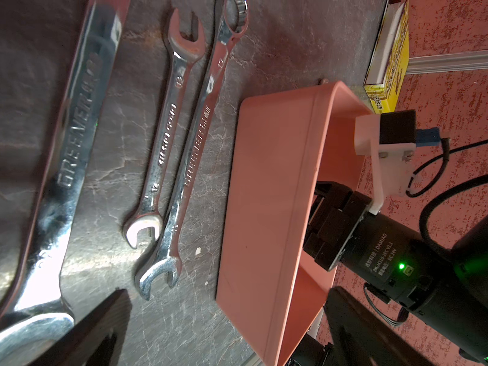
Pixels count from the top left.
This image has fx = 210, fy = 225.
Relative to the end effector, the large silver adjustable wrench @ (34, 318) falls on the left.
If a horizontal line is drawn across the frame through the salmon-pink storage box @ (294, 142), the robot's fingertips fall below it.
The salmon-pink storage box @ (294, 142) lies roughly 105 mm from the fingertips.
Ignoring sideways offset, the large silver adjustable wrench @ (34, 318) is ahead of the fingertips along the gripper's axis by 6 mm.
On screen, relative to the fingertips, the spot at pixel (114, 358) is lower.
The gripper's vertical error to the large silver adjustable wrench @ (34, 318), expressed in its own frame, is 25 mm down.
